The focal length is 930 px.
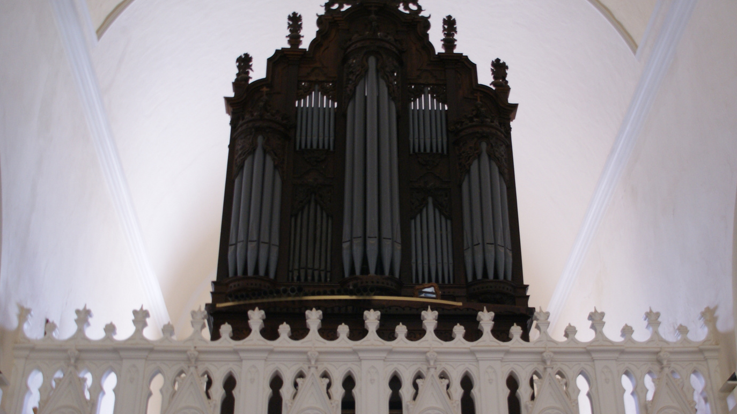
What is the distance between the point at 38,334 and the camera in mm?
6256

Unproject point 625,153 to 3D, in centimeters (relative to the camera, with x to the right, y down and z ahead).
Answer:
(228, -47, 821)

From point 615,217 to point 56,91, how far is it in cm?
495

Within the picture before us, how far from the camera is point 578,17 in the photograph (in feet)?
28.5

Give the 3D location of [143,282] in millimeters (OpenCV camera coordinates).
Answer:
(-2357, 792, 9819)

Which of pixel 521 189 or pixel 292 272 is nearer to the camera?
pixel 292 272

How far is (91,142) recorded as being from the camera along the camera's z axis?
767 centimetres

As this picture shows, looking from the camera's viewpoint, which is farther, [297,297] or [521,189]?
[521,189]

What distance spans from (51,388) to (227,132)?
5525mm

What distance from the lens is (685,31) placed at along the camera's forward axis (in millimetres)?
6767

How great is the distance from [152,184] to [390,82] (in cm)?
315

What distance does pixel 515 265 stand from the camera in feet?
23.5

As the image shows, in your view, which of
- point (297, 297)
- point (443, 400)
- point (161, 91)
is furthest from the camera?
point (161, 91)

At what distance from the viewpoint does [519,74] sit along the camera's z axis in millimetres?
9822

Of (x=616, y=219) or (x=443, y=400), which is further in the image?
(x=616, y=219)

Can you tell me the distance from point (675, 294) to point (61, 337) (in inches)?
185

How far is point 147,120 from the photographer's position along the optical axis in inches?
364

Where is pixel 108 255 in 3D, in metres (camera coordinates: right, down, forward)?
(-2.31, 0.43, 8.33)

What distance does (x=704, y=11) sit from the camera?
6382mm

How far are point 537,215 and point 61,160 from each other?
5.97 m

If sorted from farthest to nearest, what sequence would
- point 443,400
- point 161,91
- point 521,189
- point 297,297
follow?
point 521,189 → point 161,91 → point 297,297 → point 443,400

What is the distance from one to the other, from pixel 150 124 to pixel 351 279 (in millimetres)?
3618

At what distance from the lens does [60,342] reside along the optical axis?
5644 mm
